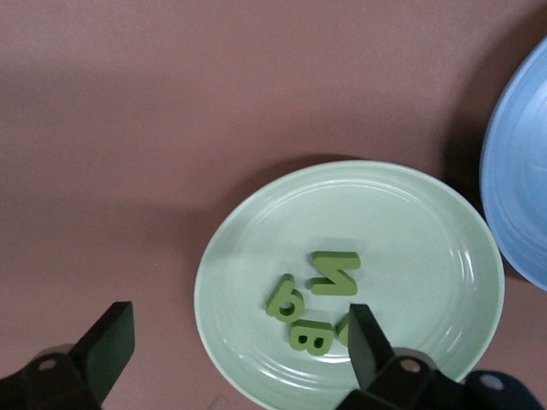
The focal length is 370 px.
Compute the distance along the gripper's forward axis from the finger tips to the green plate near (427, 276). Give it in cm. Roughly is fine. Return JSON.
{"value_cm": 9}
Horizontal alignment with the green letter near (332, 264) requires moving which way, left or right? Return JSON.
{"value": "right"}
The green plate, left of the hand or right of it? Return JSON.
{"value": "right"}
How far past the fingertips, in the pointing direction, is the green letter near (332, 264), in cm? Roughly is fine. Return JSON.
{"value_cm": 8}
